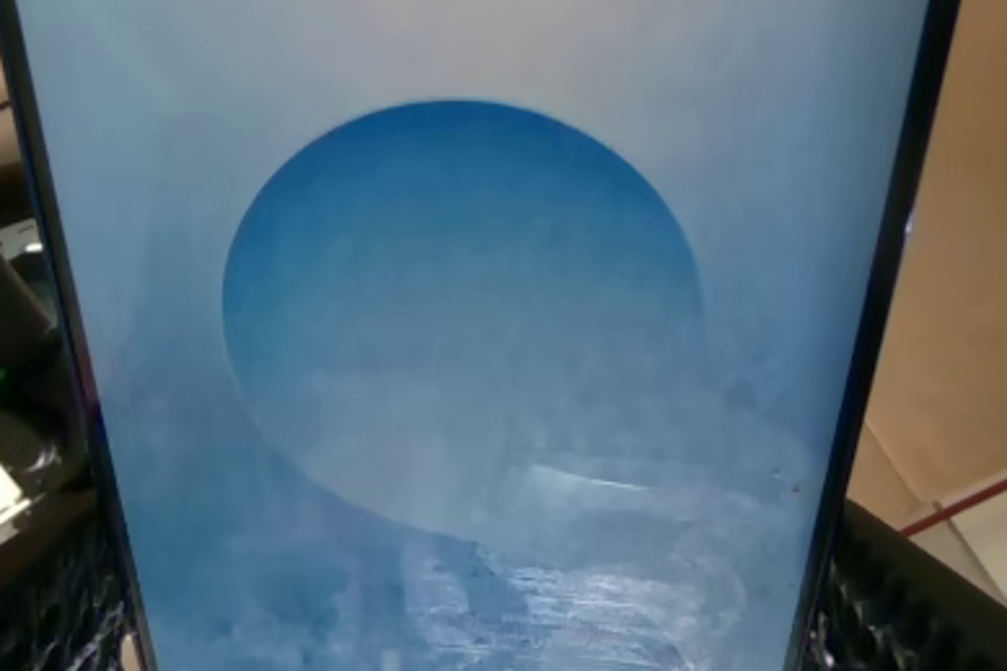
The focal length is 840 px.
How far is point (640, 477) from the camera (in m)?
0.08
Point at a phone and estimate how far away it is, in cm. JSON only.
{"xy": [477, 42], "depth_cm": 6.9}
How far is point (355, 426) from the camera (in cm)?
8.2
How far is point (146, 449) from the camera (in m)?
0.09
